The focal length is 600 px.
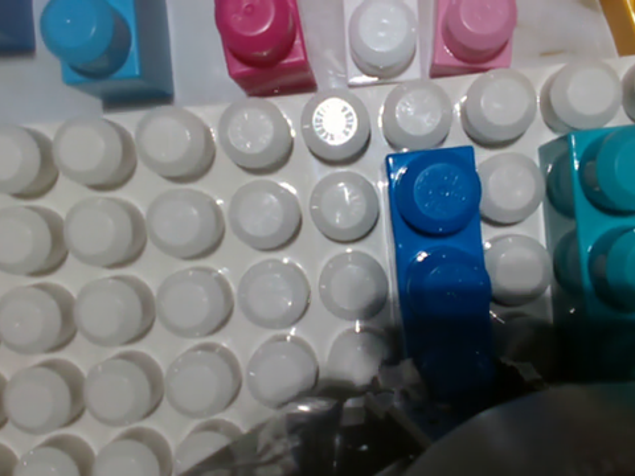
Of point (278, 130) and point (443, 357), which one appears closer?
point (443, 357)

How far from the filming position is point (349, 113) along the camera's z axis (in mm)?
226

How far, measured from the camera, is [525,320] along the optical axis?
21.7 cm

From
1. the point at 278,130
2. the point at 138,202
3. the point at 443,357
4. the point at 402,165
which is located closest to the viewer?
the point at 443,357

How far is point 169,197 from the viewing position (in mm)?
234

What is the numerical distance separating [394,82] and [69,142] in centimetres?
12.9

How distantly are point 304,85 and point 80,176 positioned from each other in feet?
0.325

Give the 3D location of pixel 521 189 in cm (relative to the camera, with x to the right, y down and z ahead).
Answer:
(7.7, -1.8, 22.2)

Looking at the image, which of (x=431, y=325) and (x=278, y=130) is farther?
(x=278, y=130)

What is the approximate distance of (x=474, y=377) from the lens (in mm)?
173

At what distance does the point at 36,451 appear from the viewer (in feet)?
0.780

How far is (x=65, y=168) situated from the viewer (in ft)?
0.770

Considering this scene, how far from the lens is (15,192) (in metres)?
0.241

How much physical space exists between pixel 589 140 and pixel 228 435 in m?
0.173

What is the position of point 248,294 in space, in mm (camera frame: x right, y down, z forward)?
(-27, 22, 234)

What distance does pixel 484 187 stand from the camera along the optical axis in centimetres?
22.3

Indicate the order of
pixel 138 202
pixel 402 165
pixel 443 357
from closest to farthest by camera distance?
pixel 443 357 < pixel 402 165 < pixel 138 202

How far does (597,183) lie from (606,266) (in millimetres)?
27

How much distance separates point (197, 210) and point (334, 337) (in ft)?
0.238

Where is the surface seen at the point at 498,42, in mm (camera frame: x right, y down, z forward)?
(69, -75, 227)

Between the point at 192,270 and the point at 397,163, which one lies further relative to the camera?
the point at 192,270

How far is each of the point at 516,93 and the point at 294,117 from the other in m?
0.085

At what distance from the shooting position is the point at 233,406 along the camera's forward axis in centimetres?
24.0
